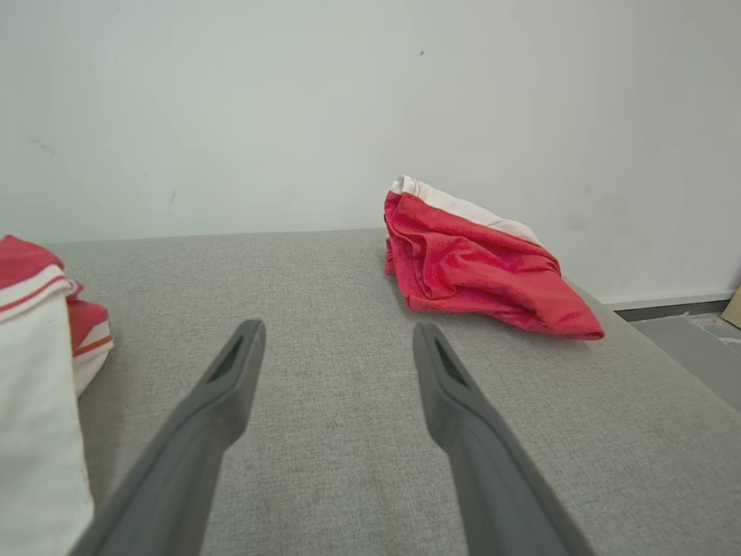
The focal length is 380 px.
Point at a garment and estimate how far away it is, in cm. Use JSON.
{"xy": [469, 261], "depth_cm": 29.3}
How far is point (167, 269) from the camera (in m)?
0.360
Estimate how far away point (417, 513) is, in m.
0.175
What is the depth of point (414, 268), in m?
0.311
